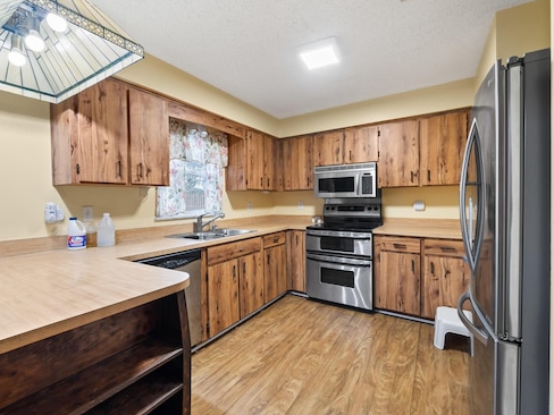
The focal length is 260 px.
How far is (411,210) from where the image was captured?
337 centimetres

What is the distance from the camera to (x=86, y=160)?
1790mm

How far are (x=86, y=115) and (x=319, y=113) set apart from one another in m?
2.82

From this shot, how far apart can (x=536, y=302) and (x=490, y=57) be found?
195 centimetres

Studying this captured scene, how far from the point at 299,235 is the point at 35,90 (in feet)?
9.24

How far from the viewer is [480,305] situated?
1.20 metres

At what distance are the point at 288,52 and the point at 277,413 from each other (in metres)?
2.64

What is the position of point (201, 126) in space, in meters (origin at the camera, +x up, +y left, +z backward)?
(0.96, 0.90, -3.08)

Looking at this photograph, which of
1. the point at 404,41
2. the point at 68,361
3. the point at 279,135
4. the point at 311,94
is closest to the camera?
the point at 68,361

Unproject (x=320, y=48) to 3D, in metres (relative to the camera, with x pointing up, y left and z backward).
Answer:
(1.31, -0.35, -2.16)

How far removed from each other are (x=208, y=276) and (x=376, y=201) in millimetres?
2310

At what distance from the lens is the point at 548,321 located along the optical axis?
909 millimetres

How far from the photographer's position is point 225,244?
8.07ft

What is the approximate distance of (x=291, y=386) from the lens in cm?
180

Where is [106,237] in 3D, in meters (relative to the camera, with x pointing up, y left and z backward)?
(-0.23, 1.34, -2.01)

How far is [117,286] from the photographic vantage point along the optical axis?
1024 millimetres

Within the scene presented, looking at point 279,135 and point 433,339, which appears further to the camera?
point 279,135

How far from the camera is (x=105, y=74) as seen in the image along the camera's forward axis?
1.27 meters

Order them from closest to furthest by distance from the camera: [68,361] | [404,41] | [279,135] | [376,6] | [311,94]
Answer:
[68,361] < [376,6] < [404,41] < [311,94] < [279,135]

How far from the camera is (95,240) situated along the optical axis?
203cm

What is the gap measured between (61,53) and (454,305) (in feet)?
11.6

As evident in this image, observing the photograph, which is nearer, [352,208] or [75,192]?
[75,192]
